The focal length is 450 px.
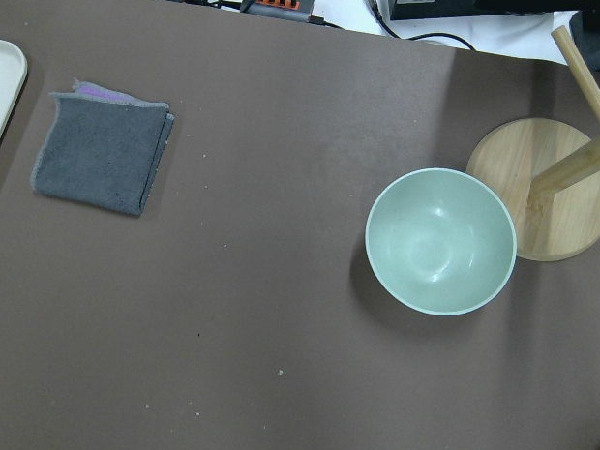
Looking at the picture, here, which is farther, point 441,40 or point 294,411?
point 441,40

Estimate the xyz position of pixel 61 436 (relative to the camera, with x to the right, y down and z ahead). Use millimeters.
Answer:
(-230, 204, 430)

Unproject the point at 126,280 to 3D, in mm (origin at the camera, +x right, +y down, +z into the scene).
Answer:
(-178, 57, 460)

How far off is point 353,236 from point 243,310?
13.4cm

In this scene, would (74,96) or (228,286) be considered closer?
(228,286)

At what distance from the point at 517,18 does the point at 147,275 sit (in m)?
0.587

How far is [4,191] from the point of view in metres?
0.486

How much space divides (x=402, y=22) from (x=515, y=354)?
1.485ft

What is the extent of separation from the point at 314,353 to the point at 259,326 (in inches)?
2.34

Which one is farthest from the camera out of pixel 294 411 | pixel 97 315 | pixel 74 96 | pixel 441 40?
pixel 441 40

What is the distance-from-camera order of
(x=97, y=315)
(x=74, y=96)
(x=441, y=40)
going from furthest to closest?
(x=441, y=40) > (x=74, y=96) > (x=97, y=315)

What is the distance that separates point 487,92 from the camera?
1.593 feet

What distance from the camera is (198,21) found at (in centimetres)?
51.8

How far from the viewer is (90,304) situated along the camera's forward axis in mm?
456

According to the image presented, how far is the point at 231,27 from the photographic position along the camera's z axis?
51.5 centimetres

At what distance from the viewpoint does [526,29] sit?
610mm

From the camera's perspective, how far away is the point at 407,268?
1.432 ft

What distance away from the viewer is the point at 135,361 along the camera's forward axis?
442mm

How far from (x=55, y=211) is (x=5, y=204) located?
5.7 cm

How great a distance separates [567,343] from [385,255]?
0.638 feet

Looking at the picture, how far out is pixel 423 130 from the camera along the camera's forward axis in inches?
18.89

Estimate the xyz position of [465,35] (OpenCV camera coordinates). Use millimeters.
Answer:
(227, -260, 611)

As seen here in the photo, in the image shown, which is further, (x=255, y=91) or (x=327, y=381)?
(x=255, y=91)
